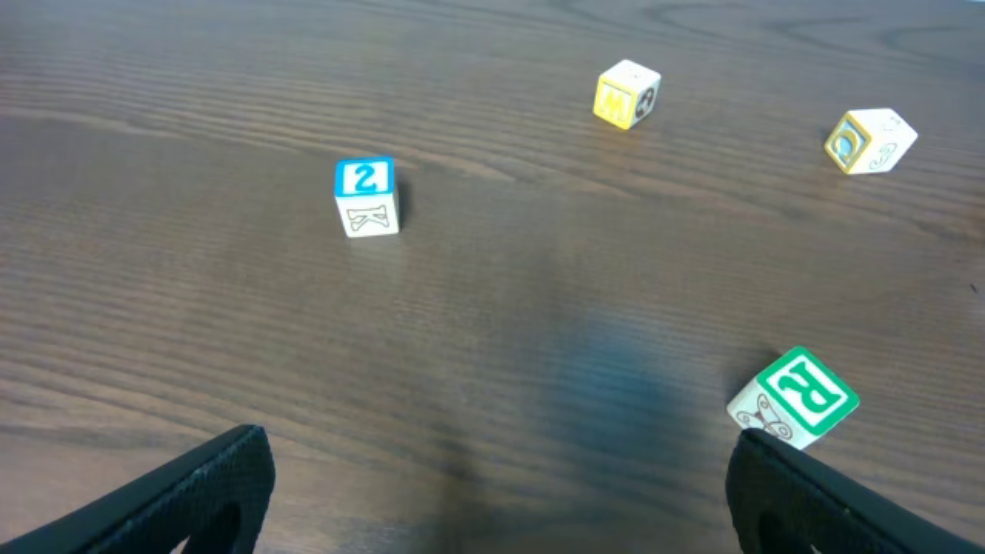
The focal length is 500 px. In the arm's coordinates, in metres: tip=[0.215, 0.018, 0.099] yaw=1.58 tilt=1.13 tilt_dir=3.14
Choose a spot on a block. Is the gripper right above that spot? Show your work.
Block: at (794, 400)
Spot straight below the gripper: below the picture
Gap right in the picture ≈ 0.118 m
Gap up in the picture ≈ 0.050 m
Picture right, in the arm's axes = (cos(yaw), sin(yaw)) = (cos(1.58), sin(1.58)) = (-0.009, 1.000)
Picture up, in the arm's axes = (-sin(yaw), cos(yaw)) = (-1.000, -0.009)
Move = gap right × picture right + gap up × picture up = 0.118 × (-0.009, 1.000) + 0.050 × (-1.000, -0.009) = (-0.051, 0.118) m
New position = tip + move = (0.215, 0.018) + (-0.051, 0.118) = (0.164, 0.136) m
Distance to move = √((-0.051)² + 0.118²) = 0.129 m
Lined up (within 0.02 m)? 0.129 ≥ 0.02, so no
